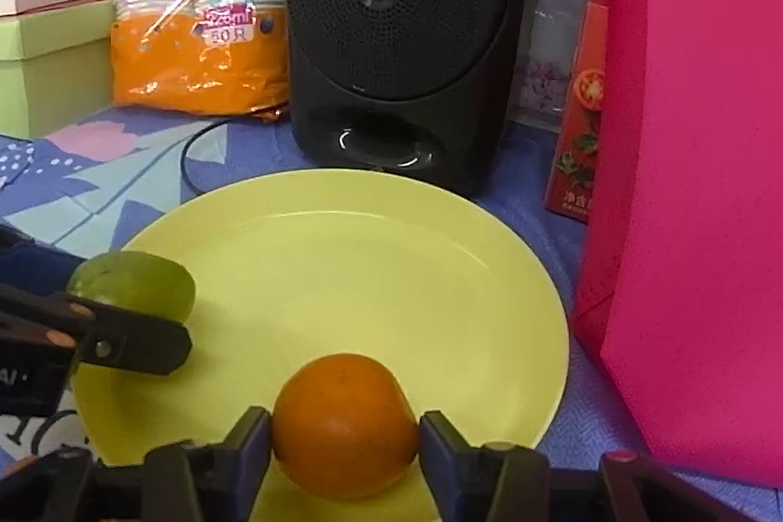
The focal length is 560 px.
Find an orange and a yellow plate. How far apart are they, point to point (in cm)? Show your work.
Orange: at (342, 425), depth ≈ 12.6 cm
Yellow plate: at (305, 267), depth ≈ 24.4 cm
Difference in the image plane ≈ 4.4 cm
Depth difference = 24.4 - 12.6 = 11.8 cm
Straight-line distance = sqrt(difference in the image plane^2 + depth difference^2) = sqrt(4.4^2 + 11.8^2) = 12.6 cm
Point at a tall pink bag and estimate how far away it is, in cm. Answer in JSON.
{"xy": [756, 290], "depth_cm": 13.5}
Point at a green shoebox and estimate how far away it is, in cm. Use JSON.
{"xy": [27, 74], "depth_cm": 32.7}
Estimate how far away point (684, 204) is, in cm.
13.5
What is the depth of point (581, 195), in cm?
26.4
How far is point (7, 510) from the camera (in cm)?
6.7
